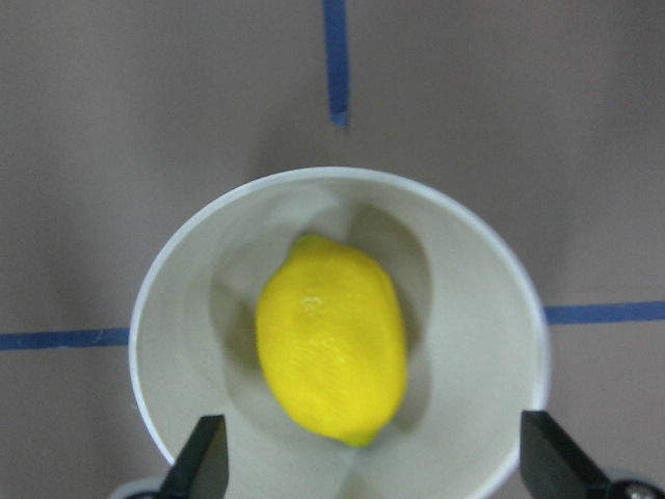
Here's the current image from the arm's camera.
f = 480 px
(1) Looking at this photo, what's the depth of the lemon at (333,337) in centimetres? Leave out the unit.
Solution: 18.2
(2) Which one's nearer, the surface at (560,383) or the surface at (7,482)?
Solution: surface at (560,383)
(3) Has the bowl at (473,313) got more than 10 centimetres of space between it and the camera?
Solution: Yes.
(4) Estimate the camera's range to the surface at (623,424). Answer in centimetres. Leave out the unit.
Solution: 24.4
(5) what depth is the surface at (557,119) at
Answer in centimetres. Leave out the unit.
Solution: 20.9
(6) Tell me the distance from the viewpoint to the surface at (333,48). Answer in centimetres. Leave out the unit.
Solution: 21.0
